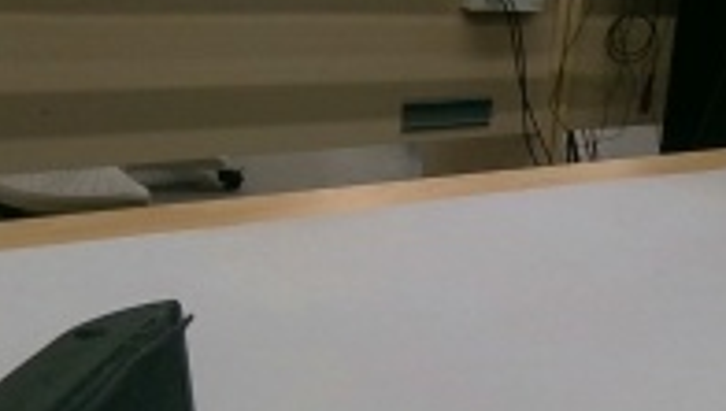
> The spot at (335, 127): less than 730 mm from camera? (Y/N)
N.
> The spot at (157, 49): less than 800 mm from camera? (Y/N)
N.
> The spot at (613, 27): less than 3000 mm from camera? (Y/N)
Y.
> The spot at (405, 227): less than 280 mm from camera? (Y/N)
N.
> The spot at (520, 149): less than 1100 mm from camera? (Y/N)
N.
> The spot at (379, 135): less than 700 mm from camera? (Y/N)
N.
